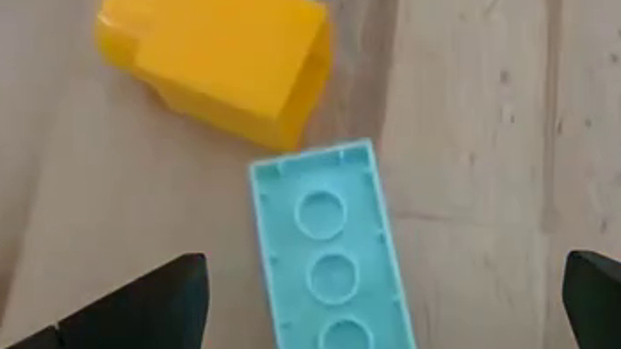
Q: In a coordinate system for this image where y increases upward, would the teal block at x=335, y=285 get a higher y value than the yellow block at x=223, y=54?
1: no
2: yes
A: 1
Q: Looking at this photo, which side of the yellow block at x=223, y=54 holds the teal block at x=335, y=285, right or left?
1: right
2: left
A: 1
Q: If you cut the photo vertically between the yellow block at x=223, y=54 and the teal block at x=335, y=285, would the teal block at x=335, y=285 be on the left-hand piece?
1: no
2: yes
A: 1
